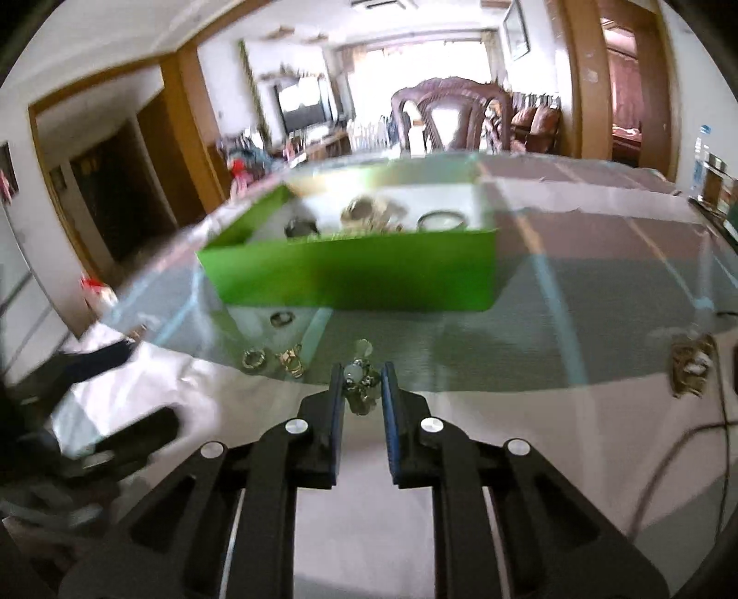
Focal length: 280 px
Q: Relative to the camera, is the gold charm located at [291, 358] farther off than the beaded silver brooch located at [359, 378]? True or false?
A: True
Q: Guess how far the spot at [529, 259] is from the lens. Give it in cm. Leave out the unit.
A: 25.6
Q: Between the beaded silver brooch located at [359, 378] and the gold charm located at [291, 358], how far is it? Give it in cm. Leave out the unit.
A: 10.2
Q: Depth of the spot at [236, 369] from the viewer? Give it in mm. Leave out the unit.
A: 221
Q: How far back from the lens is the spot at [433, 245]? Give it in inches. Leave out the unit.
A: 7.4
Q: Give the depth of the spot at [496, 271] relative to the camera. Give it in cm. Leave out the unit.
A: 25.2
